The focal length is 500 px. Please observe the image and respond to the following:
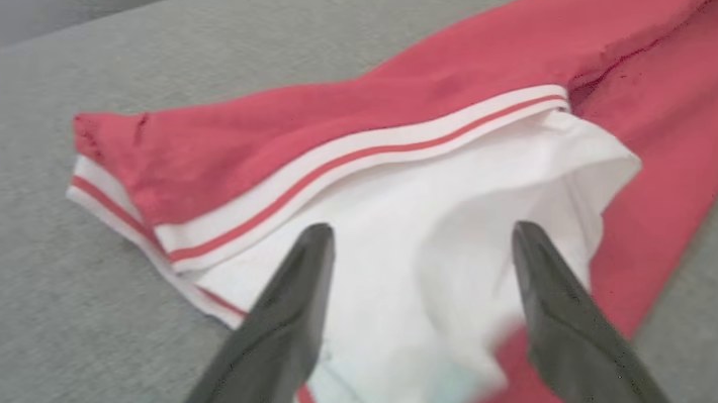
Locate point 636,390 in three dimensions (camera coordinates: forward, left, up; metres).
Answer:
(0.064, -0.038, -0.026)

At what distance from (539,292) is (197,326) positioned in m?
0.111

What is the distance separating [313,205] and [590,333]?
112 mm

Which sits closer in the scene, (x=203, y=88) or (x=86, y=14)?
(x=203, y=88)

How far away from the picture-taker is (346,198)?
0.555 ft

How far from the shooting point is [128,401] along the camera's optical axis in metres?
0.142

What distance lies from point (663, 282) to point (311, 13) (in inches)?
9.16

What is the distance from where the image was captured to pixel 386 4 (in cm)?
30.3

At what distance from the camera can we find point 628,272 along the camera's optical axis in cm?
17.3

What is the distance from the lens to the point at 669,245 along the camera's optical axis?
183 mm

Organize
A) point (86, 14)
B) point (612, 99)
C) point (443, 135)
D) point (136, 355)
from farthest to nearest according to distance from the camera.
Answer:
point (86, 14) > point (612, 99) > point (443, 135) > point (136, 355)

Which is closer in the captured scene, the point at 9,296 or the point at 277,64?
the point at 9,296

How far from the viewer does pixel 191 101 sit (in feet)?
0.744

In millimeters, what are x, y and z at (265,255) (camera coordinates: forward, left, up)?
(163, 29, -17)

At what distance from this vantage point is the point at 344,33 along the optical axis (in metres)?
0.274

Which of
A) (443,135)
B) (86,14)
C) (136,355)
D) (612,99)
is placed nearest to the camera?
(136,355)

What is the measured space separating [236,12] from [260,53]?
0.049 meters

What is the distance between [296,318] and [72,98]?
19.8 cm

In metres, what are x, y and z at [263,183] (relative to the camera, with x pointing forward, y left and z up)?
(0.178, 0.033, 0.006)

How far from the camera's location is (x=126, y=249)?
172 millimetres

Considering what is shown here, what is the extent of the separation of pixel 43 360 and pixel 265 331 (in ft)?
0.345

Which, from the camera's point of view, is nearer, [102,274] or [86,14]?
[102,274]

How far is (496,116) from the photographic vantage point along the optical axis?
17.7 centimetres
